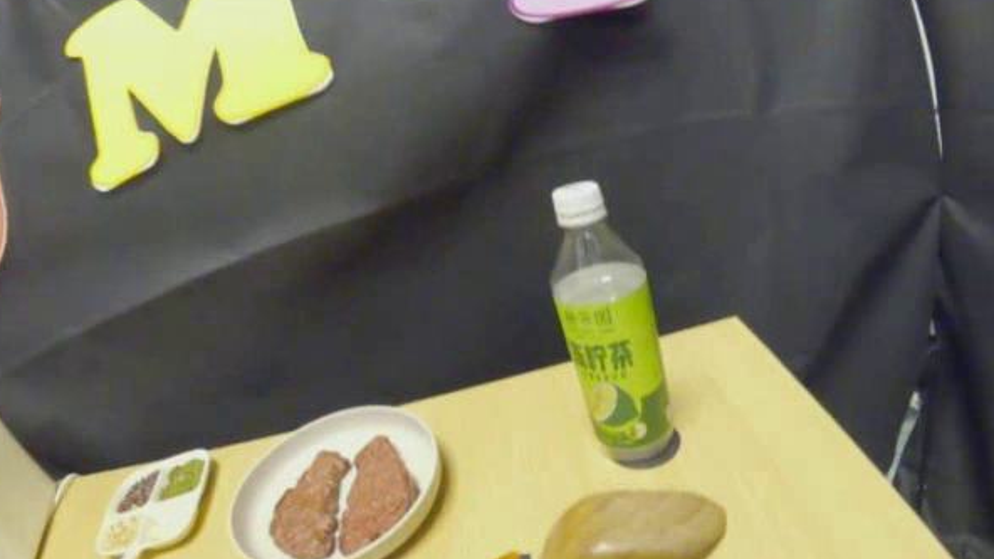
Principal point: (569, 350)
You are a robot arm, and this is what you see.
Question: in camera coordinates (x right, y down, z forward), what is the position of the green bottle? use m.
Answer: 0.029, -0.008, 0.334

